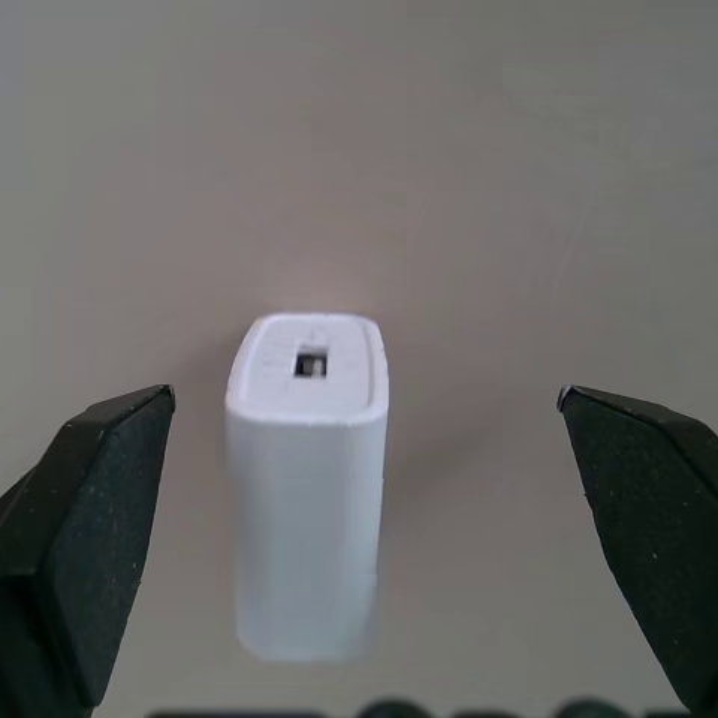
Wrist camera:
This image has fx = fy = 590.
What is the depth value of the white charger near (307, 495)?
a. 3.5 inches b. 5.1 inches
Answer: a
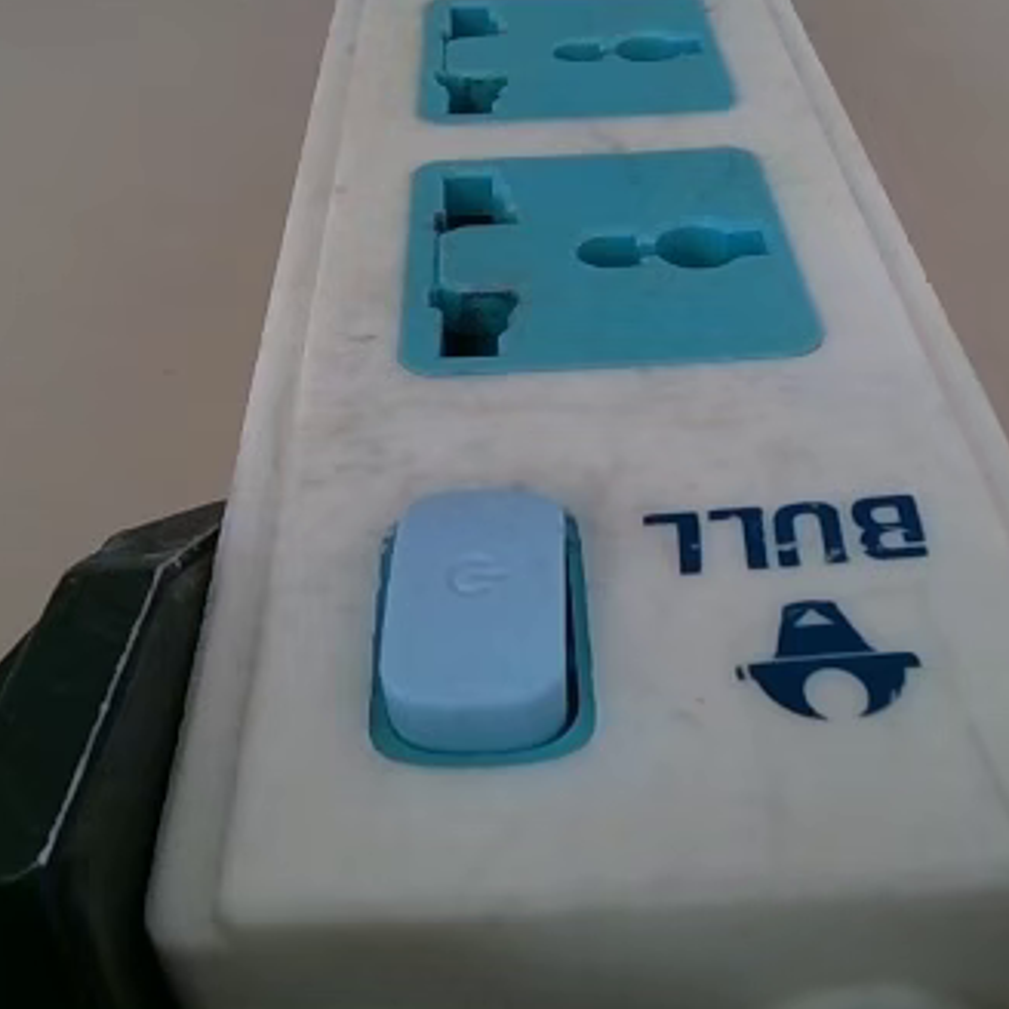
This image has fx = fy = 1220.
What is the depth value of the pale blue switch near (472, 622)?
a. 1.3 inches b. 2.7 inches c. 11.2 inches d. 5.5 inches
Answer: b
